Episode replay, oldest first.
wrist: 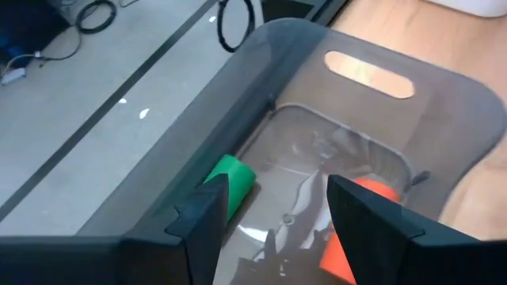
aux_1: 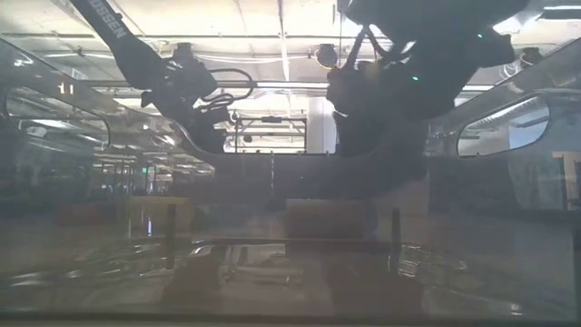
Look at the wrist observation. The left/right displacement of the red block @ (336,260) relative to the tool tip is 3.6 cm right.
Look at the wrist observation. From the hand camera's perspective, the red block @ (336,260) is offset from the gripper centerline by 5.7 cm down.
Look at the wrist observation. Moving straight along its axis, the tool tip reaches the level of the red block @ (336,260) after 1.8 cm.
